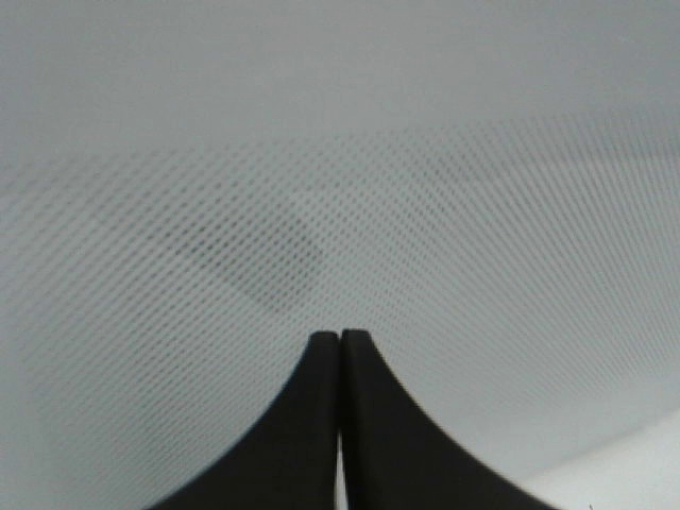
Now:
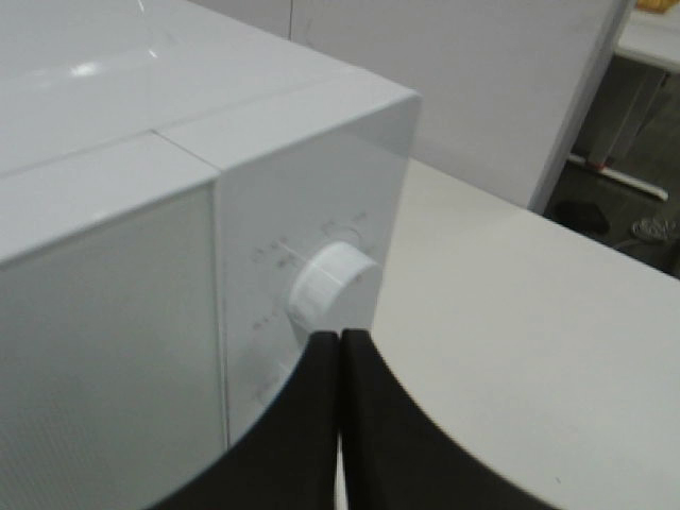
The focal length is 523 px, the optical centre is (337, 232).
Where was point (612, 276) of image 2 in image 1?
out of view
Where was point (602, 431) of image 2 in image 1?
out of view
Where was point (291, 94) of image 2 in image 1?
out of view
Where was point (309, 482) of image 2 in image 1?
on the gripper
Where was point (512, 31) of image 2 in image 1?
out of view
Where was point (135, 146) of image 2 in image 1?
out of view
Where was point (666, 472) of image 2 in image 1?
out of view
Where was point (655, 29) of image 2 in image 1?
out of view
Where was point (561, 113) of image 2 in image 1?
out of view
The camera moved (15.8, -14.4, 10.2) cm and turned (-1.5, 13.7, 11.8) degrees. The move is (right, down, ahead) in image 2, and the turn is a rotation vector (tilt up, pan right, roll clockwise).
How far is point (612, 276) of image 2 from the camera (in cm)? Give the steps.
Match in image 1: out of view, so can't triangulate
Estimated depth: about 53.4 cm
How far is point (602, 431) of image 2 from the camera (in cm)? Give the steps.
Match in image 1: out of view, so can't triangulate
Estimated depth: about 38.7 cm
